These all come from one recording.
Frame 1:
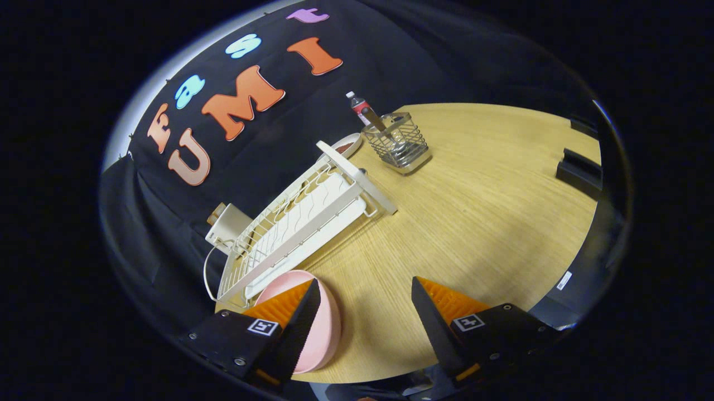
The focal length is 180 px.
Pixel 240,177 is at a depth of 73.2 cm.
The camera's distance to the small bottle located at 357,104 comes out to 52.8 cm.
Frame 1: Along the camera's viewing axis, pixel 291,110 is 62.5 cm out.
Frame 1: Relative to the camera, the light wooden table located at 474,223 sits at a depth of 18.7 cm.
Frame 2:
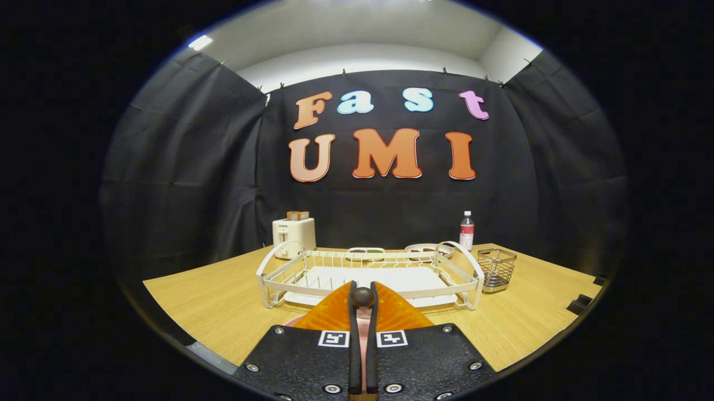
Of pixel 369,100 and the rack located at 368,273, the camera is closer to the rack located at 368,273.
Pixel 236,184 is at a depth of 88.5 cm.
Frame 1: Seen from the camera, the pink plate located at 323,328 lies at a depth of 18.3 cm.
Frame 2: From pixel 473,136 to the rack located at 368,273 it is 95.6 cm.
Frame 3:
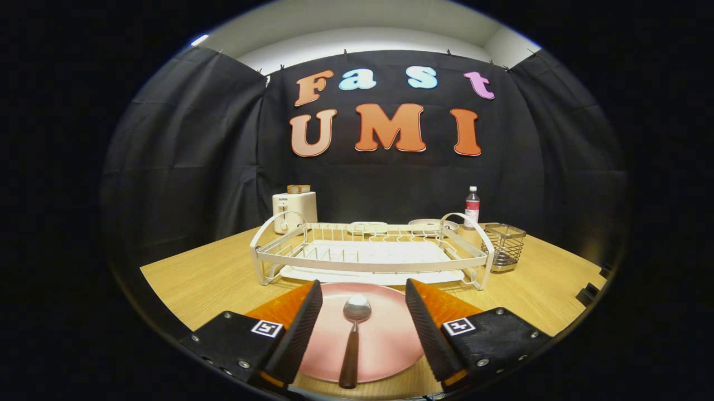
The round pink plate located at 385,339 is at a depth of 15.0 cm.
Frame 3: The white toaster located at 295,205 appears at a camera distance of 60.0 cm.
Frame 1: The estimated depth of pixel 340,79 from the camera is 58.9 cm.
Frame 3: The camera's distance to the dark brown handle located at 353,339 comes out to 15.1 cm.
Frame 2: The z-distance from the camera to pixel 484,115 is 78.0 cm.
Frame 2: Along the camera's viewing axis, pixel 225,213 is 81.3 cm out.
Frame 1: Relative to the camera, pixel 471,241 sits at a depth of 17.4 cm.
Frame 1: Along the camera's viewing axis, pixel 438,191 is 26.1 cm out.
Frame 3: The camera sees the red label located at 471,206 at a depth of 62.8 cm.
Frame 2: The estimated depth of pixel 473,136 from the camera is 80.5 cm.
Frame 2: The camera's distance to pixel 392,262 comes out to 59.7 cm.
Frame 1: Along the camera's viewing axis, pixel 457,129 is 35.8 cm out.
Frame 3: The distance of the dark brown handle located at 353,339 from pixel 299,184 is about 93.9 cm.
